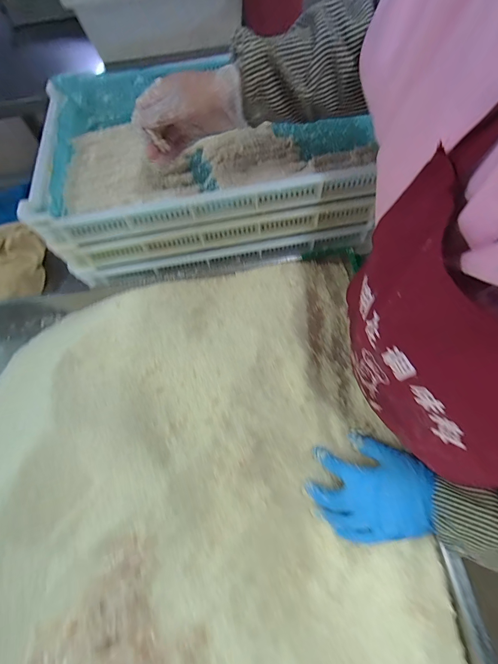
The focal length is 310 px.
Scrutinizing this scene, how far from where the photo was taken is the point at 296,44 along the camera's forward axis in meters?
0.354

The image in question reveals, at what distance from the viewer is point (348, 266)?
1.968 ft

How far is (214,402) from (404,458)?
0.909ft

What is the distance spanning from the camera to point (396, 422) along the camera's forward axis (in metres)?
0.315

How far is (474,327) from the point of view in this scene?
0.202 meters

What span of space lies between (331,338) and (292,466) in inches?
8.48

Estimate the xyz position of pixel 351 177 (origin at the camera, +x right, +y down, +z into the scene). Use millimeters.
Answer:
(158, -239, 476)

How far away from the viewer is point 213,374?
19.96 inches

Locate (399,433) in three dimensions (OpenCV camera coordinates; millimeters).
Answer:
(158, 107, 325)

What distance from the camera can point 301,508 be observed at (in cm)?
43.7

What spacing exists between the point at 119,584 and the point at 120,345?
0.354 m

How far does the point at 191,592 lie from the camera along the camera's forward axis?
15.67 inches

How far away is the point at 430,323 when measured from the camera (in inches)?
8.78

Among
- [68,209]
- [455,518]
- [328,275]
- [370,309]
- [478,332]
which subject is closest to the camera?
[478,332]

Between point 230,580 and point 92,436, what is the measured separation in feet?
0.922

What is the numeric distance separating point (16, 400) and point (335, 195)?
0.662m

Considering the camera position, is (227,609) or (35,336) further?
(35,336)

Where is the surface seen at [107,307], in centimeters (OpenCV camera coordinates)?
(-27.0, -4.6, 59.1)

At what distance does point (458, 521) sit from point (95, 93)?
2.979 ft

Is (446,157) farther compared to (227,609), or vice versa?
(227,609)

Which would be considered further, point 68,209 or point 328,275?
point 328,275

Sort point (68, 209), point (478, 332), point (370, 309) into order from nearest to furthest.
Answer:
point (478, 332) → point (370, 309) → point (68, 209)

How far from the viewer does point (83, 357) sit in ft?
1.845
